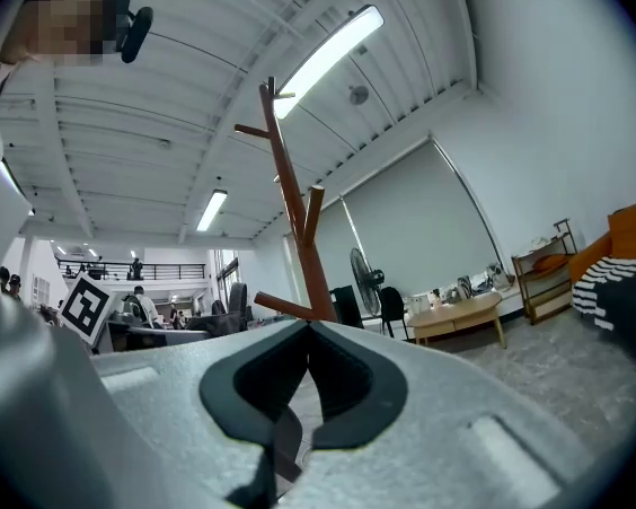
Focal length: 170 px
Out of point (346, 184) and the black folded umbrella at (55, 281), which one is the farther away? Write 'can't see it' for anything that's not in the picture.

can't see it

how far away is the stand at (292, 213) from the camera in this shot
Write 'can't see it' for anything that's not in the picture.

roughly 0.28 m

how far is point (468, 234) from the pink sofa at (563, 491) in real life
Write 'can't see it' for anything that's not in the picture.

can't see it

I'm wondering how far point (403, 297) is from point (431, 269).

roughly 0.57 m

